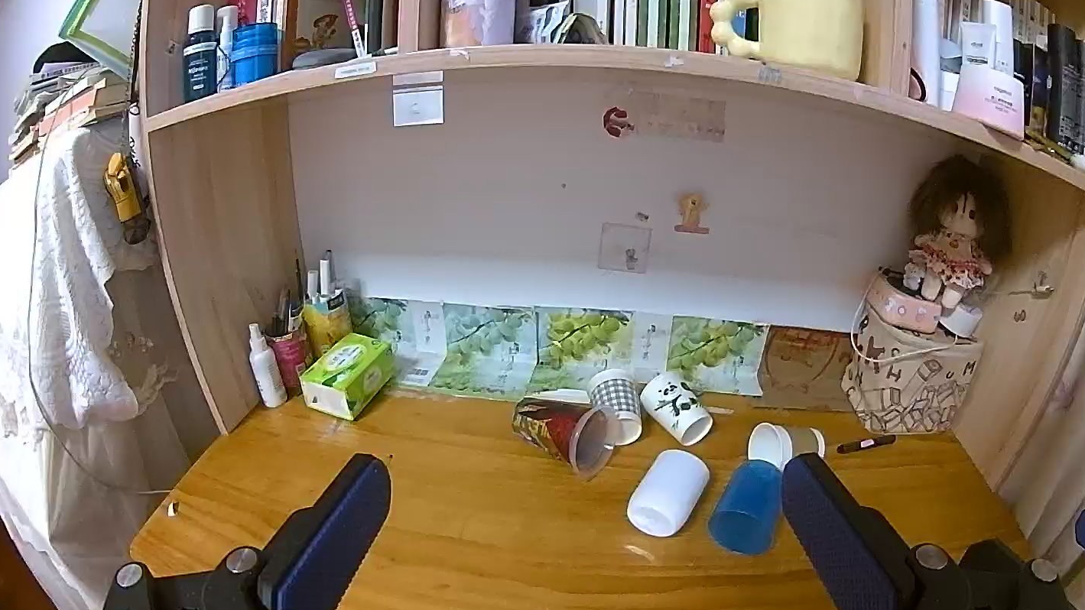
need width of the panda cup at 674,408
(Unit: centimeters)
5.9
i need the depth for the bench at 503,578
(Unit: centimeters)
40.4
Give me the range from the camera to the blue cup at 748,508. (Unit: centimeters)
41.6
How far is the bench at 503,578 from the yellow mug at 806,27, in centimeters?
55.0
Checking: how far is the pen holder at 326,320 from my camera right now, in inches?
25.8
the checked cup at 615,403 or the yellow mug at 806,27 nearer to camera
yellow mug
